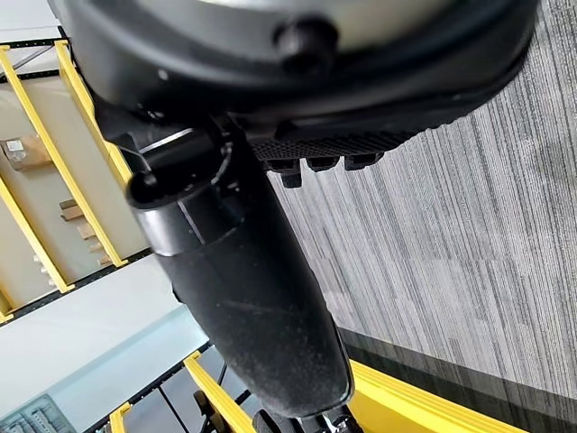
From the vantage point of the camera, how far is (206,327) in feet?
0.24

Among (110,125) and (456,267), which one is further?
(456,267)

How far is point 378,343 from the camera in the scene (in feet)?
3.50

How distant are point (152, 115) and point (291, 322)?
6.3 cm

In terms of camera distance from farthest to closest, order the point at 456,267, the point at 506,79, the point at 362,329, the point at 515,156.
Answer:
the point at 362,329
the point at 456,267
the point at 515,156
the point at 506,79

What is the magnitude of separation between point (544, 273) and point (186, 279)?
2.446 ft

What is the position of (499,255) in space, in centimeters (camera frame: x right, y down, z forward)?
(47.6, 6.9, 60.7)

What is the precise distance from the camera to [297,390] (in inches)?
3.12

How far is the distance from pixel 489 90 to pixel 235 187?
62mm

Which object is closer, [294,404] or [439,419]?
[294,404]

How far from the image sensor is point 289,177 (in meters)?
0.16

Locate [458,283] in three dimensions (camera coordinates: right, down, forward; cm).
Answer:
(45.3, 15.5, 71.6)

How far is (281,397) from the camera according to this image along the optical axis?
3.12 inches

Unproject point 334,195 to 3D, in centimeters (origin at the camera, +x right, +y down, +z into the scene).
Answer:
(15.5, -9.9, 89.5)

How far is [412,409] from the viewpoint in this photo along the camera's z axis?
0.77 metres

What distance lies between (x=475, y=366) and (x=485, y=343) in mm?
112

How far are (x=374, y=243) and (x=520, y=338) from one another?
0.42 metres

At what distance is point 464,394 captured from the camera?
33.99 inches

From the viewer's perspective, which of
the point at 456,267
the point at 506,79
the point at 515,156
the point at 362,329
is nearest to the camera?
the point at 506,79

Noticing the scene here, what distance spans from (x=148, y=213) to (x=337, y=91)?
0.05 meters

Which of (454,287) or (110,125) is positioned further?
(454,287)

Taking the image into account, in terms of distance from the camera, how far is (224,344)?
73 millimetres

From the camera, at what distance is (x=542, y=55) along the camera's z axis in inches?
16.28
